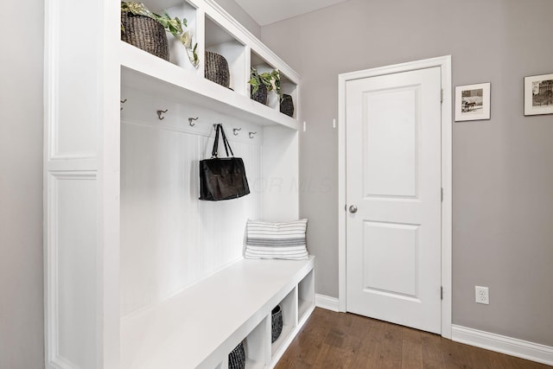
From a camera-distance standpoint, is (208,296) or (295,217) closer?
(208,296)

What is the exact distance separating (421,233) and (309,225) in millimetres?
912

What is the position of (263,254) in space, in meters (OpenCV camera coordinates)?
(-0.12, 0.60, 2.29)

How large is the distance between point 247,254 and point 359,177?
116 cm

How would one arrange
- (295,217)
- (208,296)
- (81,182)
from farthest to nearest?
(295,217) → (208,296) → (81,182)

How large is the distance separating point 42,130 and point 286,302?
1.81 meters

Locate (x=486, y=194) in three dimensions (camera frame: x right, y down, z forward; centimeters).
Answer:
(144, 7, 183)

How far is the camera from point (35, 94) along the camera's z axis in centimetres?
107

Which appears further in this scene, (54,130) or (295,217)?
(295,217)

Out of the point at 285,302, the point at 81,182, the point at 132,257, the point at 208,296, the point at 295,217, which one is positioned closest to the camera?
the point at 81,182

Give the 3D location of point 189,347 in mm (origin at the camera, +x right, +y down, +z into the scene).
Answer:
(-386, 725, 1187)

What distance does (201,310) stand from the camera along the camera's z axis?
1493 mm

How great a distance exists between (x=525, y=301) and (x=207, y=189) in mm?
2192

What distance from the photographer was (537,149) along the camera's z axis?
170cm

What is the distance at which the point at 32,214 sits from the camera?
1.06 meters

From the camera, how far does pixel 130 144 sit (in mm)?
1378

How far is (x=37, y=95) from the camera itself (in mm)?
1072

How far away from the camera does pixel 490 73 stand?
1807mm

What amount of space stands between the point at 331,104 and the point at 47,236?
6.93 ft

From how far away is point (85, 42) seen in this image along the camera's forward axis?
952 mm

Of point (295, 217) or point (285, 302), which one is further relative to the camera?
point (295, 217)

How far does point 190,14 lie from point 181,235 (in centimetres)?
123

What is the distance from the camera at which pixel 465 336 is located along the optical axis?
189 centimetres
